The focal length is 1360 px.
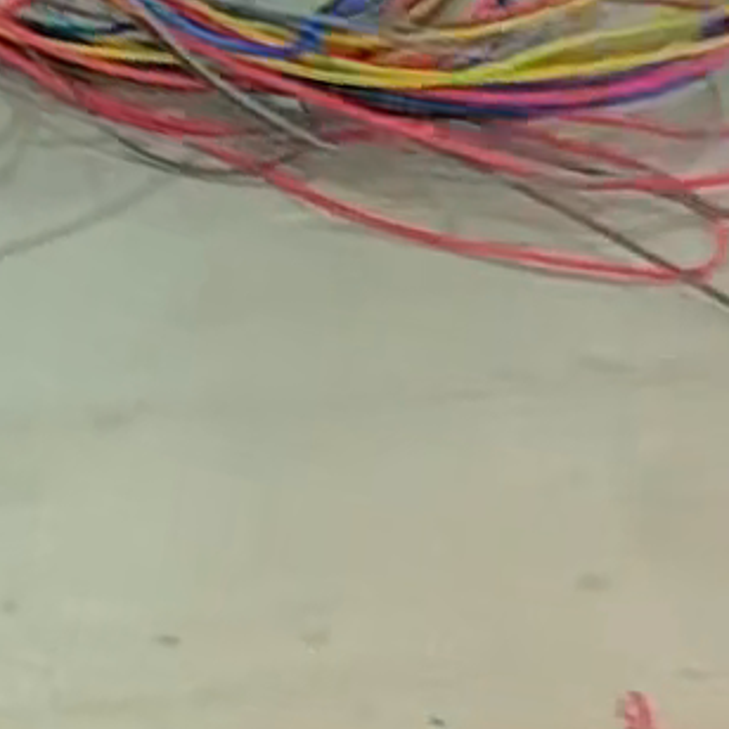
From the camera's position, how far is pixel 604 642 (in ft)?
0.896

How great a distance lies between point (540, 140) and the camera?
367 millimetres

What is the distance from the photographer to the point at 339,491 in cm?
29.4

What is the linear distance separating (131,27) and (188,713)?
201 millimetres

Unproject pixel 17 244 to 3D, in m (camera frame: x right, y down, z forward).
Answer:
(-0.087, -0.030, 0.342)

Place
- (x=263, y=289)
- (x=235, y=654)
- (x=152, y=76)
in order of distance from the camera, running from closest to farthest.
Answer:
1. (x=235, y=654)
2. (x=263, y=289)
3. (x=152, y=76)

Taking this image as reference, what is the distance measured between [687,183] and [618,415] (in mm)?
88

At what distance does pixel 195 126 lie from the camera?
14.62 inches

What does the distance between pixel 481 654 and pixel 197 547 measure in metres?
0.063

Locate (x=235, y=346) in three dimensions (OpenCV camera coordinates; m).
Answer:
(-0.031, -0.004, 0.328)

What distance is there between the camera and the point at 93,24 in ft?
1.243

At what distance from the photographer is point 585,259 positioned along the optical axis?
1.142ft

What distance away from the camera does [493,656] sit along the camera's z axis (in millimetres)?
268

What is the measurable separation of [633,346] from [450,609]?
0.089 m

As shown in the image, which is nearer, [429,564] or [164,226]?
[429,564]

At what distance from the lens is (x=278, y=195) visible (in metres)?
0.361

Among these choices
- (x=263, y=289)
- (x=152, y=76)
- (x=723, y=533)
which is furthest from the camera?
(x=152, y=76)

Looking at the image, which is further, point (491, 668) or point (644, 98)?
point (644, 98)

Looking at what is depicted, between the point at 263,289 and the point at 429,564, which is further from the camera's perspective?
the point at 263,289

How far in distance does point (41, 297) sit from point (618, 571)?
0.492 feet

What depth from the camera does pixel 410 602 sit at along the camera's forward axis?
27.5 centimetres

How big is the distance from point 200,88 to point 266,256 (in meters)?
0.057

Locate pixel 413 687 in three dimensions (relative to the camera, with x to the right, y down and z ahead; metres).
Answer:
(0.009, 0.063, 0.262)
